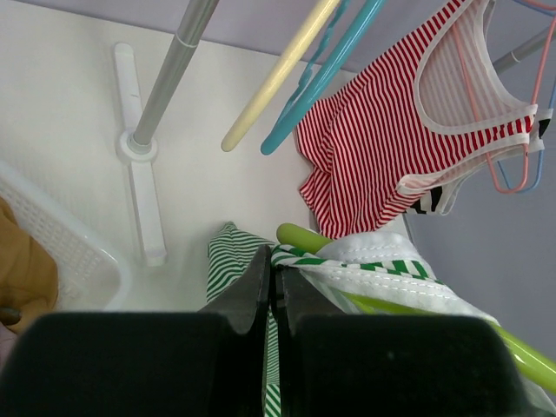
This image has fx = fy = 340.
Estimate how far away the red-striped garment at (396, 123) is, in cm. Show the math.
True size ≈ 34.1 cm
Edges: (312, 172), (493, 69)
Apparent size = √((493 - 312)² + (172 - 69)²) = 208 px
Distance from the camera = focal length × true size / apparent size = 340 × 34.1 / 208 = 55.7 cm
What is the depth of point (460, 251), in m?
0.772
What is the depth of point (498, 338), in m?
0.033
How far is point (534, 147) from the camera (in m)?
0.413
